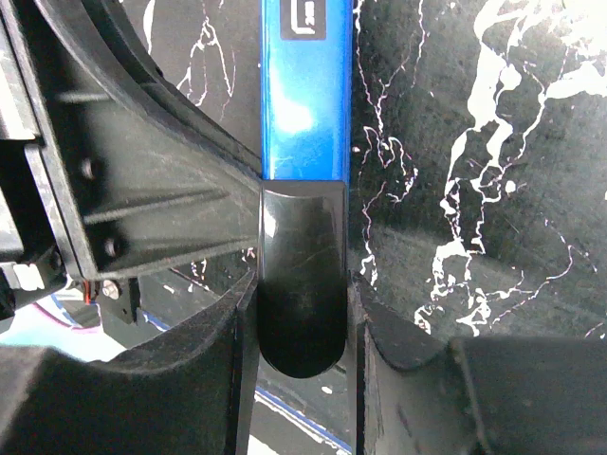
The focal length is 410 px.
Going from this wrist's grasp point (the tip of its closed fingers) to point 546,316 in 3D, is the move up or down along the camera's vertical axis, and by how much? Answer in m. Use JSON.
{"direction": "down", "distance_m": 0.021}

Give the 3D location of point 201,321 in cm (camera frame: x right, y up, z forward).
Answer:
(-2.4, -2.2, 9.7)

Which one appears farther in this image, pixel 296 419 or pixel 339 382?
pixel 296 419

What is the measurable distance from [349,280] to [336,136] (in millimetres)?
46

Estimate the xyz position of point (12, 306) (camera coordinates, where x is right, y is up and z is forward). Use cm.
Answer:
(-23.8, -6.5, 34.6)

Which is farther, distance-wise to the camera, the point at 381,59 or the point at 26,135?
the point at 381,59

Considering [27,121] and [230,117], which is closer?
[27,121]

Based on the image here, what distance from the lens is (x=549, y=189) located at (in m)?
0.160

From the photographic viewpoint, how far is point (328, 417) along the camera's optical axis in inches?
11.21

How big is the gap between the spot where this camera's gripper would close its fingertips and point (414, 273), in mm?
81

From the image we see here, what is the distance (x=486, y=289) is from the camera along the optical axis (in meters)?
0.189

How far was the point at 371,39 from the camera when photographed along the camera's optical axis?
17.8 centimetres

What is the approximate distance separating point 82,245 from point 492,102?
6.32 inches

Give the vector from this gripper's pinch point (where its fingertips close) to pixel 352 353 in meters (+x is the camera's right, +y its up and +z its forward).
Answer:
(0.015, -0.019, -0.026)

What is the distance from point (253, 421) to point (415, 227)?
0.752 ft

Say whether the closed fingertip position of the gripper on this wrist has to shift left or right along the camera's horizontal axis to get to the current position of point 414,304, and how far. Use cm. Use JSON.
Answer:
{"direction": "right", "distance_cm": 5.9}

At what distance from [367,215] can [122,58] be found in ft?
0.415

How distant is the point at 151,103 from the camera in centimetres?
13.9

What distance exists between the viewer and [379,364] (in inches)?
2.73

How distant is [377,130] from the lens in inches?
7.52

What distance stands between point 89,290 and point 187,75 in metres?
0.255

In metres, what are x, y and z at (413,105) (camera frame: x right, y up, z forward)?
(0.048, 0.053, 0.178)

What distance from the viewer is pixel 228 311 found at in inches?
4.10

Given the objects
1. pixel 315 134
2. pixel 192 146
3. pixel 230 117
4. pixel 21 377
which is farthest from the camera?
pixel 230 117

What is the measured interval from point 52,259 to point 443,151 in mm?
157

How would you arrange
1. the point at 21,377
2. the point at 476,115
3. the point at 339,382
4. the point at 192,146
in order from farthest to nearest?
the point at 339,382 → the point at 476,115 → the point at 192,146 → the point at 21,377

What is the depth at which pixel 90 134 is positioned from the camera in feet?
0.454
